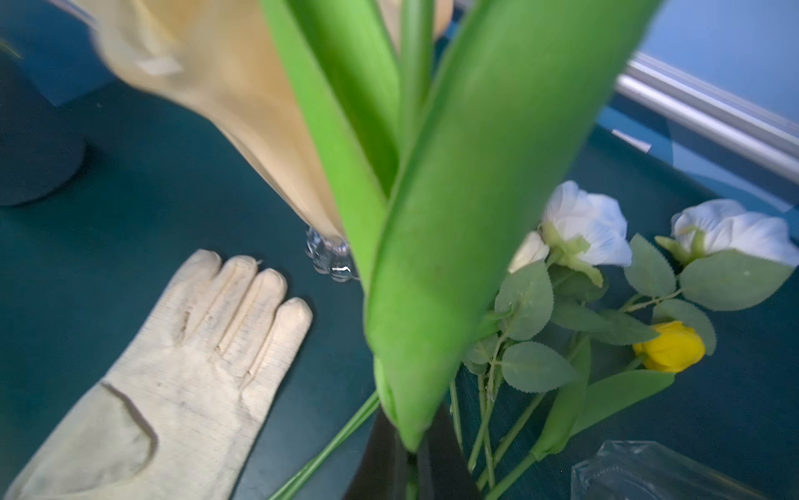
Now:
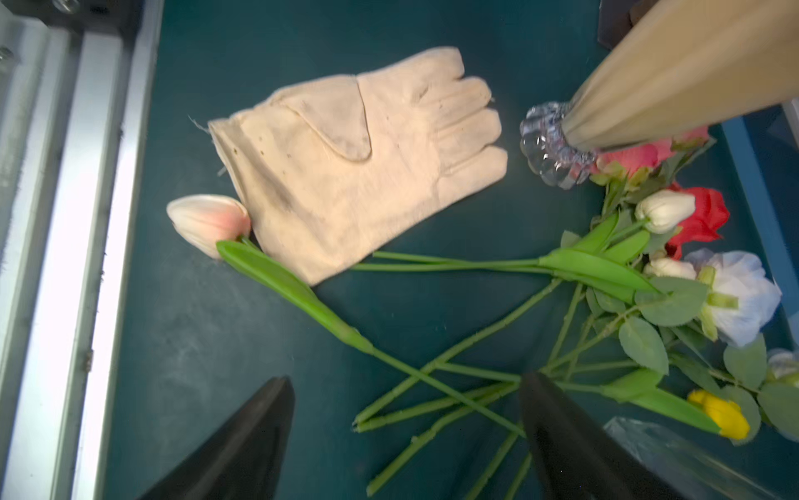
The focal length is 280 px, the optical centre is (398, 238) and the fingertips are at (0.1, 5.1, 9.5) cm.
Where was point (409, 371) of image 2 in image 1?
out of view
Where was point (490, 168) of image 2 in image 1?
[291, 329]
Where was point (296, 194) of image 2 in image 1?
out of view
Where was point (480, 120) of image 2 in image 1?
[257, 292]
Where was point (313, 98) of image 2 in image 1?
[49, 463]
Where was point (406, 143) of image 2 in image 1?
[191, 389]
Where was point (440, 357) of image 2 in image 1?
out of view
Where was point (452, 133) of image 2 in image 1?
[234, 333]
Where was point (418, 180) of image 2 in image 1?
[219, 419]
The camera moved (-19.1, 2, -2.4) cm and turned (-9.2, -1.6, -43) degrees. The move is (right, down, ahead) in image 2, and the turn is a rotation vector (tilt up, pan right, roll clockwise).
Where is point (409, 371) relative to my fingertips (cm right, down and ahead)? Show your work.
Match in image 1: out of view, so can't triangulate
Depth by eye: about 22.0 cm
Right of the camera: about 0.9 cm
Down from the camera: about 9.8 cm
Offset = (right, down, depth) - fingertips = (0.9, 9.8, 22.0) - (0.1, 5.1, 9.5) = (0.8, 4.7, 12.5) cm
Is that point where the fingertips would close? no
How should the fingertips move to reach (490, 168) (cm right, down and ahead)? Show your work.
Match in image 1: (291, 329)
Lens distortion: small
With the camera's turn undone = (291, 329) rotated by (9.2, 1.6, 43) degrees = (284, 194)
Disparity in x = 284 - 490 = -206 px
Pixels from centre = 284 - 398 = -114 px
Depth = (focal length * move right - pixels from centre * move ahead) / disparity = (280 * (-19.1) - (-114) * (-2.4)) / (-206) = (-5348 - 273.6) / (-206) = -5621.6 / (-206) = 27.3 cm
Right of the camera: about 8.9 cm
Down from the camera: about -6.3 cm
Offset = (right, down, depth) - fingertips = (8.9, -6.3, 27.3) - (0.1, 5.1, 9.5) = (8.8, -11.4, 17.8) cm
Is that point where the fingertips would close? no
